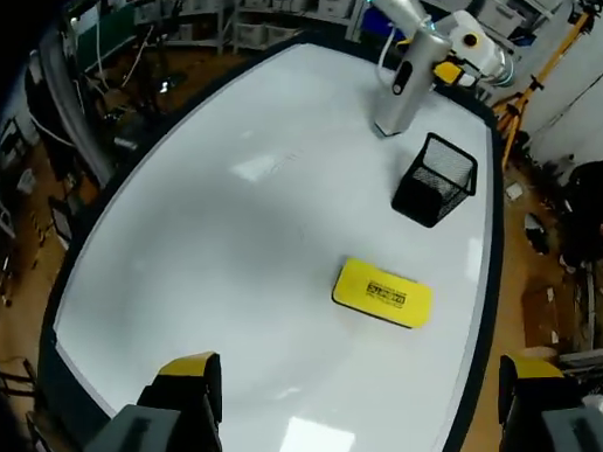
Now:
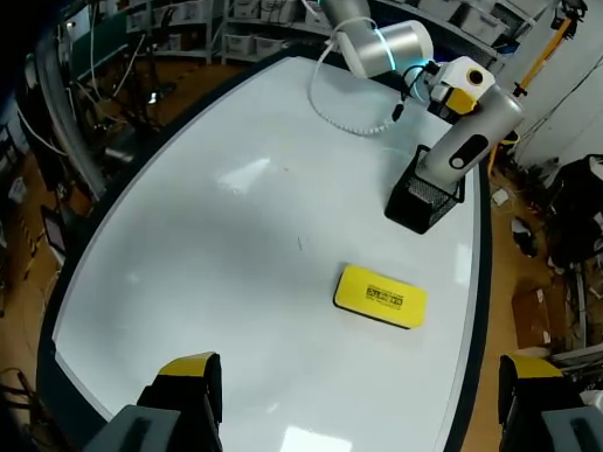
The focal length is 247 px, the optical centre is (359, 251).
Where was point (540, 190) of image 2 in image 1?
[554, 187]
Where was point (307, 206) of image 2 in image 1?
[313, 196]
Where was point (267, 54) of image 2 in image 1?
[278, 41]
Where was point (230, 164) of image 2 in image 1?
[236, 152]
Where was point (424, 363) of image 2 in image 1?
[427, 362]
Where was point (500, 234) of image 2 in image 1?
[512, 229]
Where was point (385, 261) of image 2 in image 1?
[391, 254]
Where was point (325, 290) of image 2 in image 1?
[326, 285]
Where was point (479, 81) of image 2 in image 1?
moved
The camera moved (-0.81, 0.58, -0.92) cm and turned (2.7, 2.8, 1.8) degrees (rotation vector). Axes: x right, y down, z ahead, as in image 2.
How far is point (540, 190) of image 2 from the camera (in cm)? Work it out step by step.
In image 1: (554, 187)
Lens distortion: too large to triangulate
Depth by eye: about 205.9 cm
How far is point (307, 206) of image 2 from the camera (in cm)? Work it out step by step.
In image 1: (313, 196)
Lens distortion: small
Without the rotation = (313, 196) rotated by (-2.7, -2.8, -1.8) degrees = (299, 209)
Parallax in x = 299 - 307 = -8 px, too small to triangulate
Depth by eye: about 33.5 cm
